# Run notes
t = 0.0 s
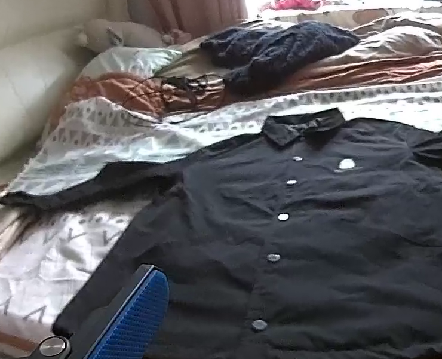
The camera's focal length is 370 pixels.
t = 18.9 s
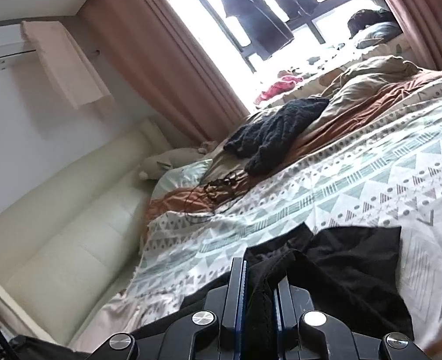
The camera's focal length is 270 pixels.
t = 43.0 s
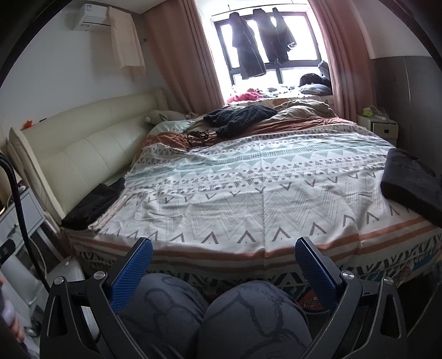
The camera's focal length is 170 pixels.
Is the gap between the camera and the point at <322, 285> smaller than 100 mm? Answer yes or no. Yes
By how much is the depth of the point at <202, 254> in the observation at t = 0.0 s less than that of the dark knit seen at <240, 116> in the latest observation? 720 mm
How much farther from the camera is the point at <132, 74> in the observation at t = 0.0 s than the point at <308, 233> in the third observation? 986 mm
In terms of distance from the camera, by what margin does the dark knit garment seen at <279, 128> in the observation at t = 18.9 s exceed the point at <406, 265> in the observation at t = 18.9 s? 884 mm
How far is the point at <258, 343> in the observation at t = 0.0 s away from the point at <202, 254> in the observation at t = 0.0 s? 170 mm
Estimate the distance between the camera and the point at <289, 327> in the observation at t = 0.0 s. 340 mm
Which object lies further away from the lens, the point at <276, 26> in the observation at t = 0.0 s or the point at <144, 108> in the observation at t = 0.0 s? The point at <276, 26> in the observation at t = 0.0 s
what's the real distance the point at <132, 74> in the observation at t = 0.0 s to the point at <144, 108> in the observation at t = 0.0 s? 172 mm
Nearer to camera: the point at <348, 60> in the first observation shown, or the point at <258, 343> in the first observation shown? The point at <258, 343> in the first observation shown
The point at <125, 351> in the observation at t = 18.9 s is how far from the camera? 63 mm
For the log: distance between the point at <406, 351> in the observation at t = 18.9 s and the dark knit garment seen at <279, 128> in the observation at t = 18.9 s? 1220 mm
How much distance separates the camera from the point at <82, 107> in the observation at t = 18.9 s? 1810 mm
